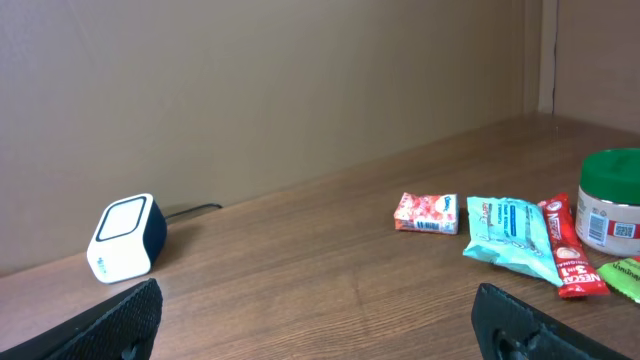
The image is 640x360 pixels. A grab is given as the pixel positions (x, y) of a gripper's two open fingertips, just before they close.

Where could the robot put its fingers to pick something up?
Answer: [[426, 237], [464, 206]]

